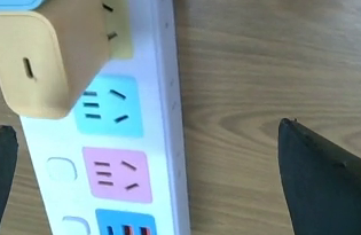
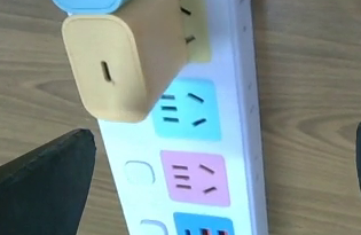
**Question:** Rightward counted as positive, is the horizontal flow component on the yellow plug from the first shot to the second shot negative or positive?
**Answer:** Positive

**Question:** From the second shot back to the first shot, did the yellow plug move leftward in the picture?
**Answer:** Yes

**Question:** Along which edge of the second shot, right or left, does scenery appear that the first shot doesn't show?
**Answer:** Left

